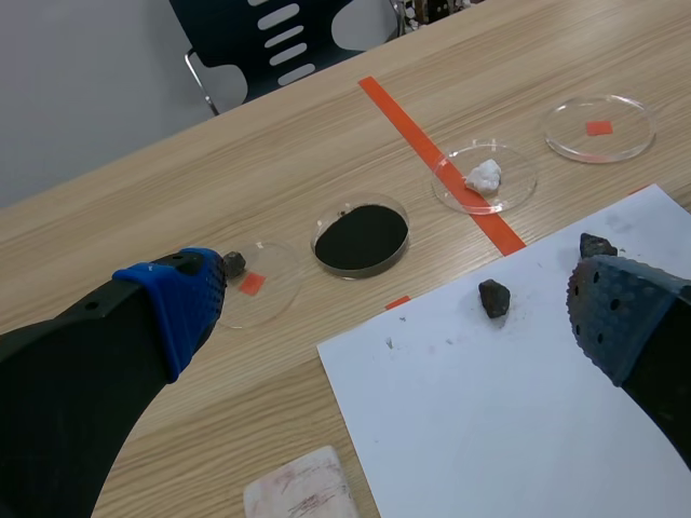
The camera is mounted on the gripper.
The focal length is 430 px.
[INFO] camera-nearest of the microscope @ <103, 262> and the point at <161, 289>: No microscope in this image.
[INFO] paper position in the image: <486, 420>
